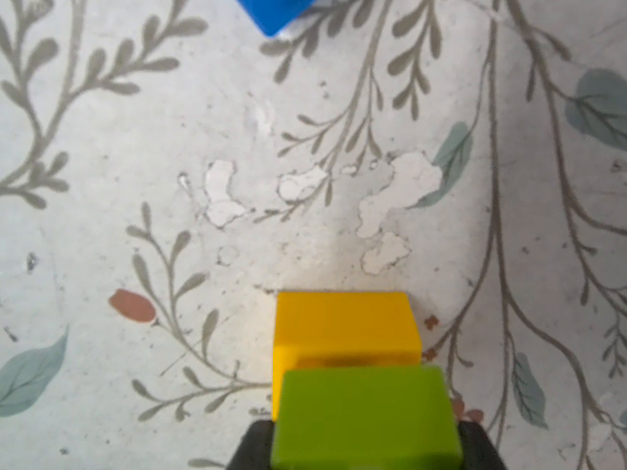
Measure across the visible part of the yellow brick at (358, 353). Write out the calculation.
Physical size: about 3.2 cm
Opposite edges: (273, 353), (420, 353)
Size in the image = 420 - 273 = 147 px
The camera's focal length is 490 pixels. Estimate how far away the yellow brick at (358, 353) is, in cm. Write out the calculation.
Depth = focal length * physical size / size in the image = 490 * 3.2 / 147 = 10.7 cm
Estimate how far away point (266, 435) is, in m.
0.087
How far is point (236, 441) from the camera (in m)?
0.134
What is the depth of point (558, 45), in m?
0.106
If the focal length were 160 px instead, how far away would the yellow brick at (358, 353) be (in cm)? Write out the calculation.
Depth = focal length * physical size / size in the image = 160 * 3.2 / 147 = 3.5 cm
